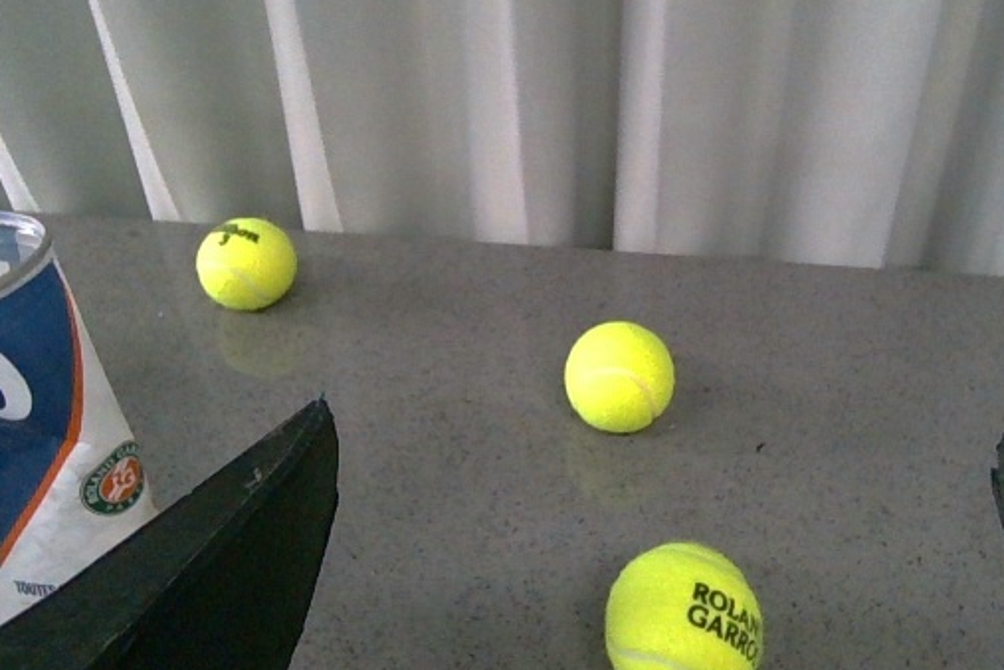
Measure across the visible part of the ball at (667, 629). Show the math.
Actual size ≈ 6.6 cm
Edge pixels: (604, 629), (763, 629)
Size in the image = 763 − 604 = 159 px
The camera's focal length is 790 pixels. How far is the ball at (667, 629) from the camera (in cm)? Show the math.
Distance from the camera = focal length × actual size / size in the image = 790 × 6.6 / 159 = 32.8 cm
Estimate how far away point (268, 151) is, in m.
0.699
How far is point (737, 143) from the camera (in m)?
0.650
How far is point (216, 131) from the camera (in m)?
0.683
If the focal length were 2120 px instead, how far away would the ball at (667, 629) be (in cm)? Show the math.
Distance from the camera = focal length × actual size / size in the image = 2120 × 6.6 / 159 = 88.0 cm
